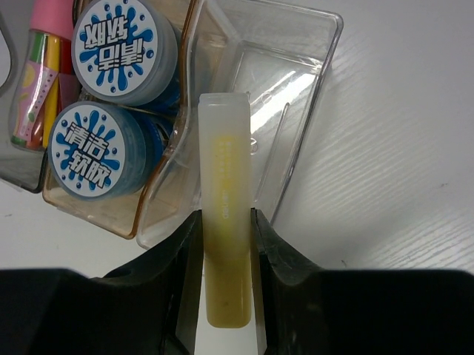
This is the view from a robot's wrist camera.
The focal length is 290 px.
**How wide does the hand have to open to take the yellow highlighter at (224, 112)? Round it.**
2 centimeters

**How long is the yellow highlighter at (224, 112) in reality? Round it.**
11 centimeters

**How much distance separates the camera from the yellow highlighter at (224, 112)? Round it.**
13 centimeters

